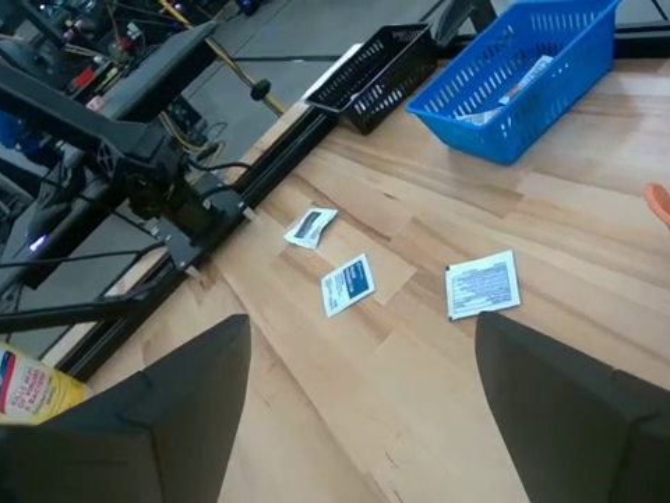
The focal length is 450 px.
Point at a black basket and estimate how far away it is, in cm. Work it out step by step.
Position in the image: (391, 63)
Opposite edges: (339, 114), (429, 30)
Span in the image = √((429 − 339)² + (114 − 30)²) = 123 px
Real span ≈ 14.4 cm
Depth = focal length × real span ÷ span in the image = 450 × 14.4 ÷ 123 = 52.7 cm
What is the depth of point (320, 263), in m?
0.454
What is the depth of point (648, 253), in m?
0.267
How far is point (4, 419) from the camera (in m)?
0.455
